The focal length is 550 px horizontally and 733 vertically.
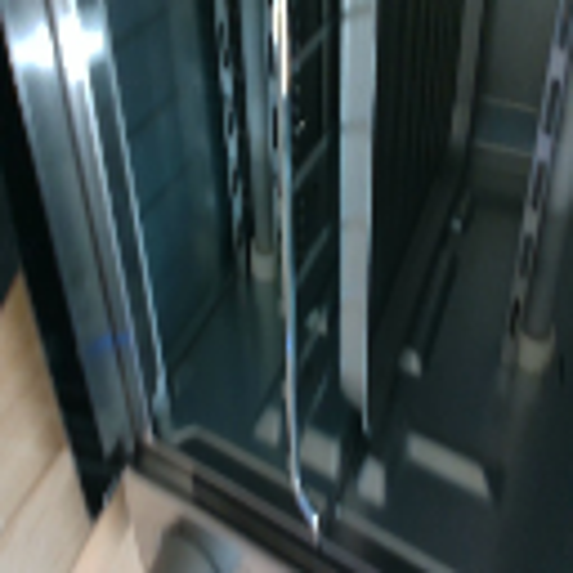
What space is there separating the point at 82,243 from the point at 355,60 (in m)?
0.10

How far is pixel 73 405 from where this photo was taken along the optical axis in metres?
0.21

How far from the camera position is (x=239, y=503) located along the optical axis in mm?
223

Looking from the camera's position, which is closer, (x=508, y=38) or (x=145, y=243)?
(x=145, y=243)

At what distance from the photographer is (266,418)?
238 mm

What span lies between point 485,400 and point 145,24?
17.8cm

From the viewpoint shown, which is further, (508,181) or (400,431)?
(508,181)

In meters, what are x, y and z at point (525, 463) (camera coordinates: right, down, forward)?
(0.094, 0.052, 0.219)

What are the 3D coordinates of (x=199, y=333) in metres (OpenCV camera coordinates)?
(-0.042, 0.017, 0.266)

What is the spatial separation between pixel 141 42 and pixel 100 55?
0.03m

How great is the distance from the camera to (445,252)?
0.975 ft

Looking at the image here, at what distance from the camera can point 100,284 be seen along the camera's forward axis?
20.2 cm

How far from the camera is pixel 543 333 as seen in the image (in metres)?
0.24

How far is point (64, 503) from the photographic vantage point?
245 millimetres

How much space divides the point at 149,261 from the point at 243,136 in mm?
69

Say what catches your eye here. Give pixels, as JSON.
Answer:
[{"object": "tray", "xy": [288, 248]}]

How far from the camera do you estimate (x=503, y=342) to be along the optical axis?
0.826 feet
